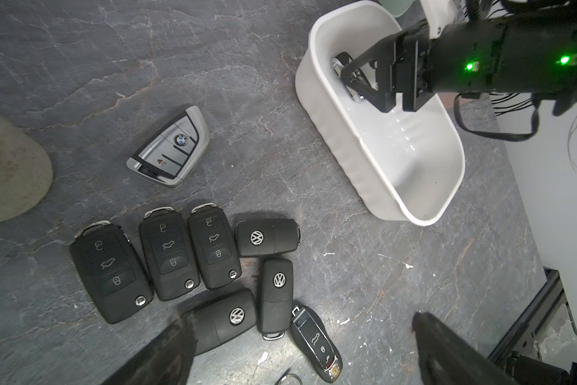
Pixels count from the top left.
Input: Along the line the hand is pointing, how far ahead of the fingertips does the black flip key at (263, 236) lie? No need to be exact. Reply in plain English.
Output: In the gripper's forward direction, the gap from the tips to the black flip key at (263, 236) measures 0.12 metres.
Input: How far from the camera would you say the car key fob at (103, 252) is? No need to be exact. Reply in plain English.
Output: The range from the camera to the car key fob at (103, 252) is 0.17 metres.
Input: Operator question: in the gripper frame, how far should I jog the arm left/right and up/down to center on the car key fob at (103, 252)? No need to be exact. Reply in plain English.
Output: Aligning the claw with the car key fob at (103, 252) in the tool frame takes 0.14 metres left and 0.02 metres down.
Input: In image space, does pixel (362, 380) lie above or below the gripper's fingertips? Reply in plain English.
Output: In the frame, pixel (362, 380) is below the gripper's fingertips.
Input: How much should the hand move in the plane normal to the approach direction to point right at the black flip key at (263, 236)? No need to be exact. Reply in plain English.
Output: The alignment correction needed for the black flip key at (263, 236) in the tool frame is 0.04 metres left and 0.05 metres down.
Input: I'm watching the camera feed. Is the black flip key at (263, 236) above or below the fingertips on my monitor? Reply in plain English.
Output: In the image, the black flip key at (263, 236) is above the fingertips.
